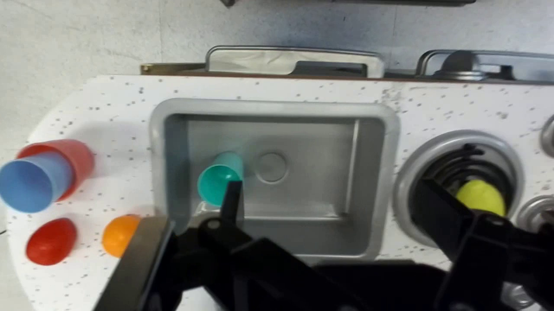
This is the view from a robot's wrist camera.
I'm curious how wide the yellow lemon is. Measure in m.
0.028 metres
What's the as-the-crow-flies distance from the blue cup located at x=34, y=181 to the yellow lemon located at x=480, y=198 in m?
0.405 metres
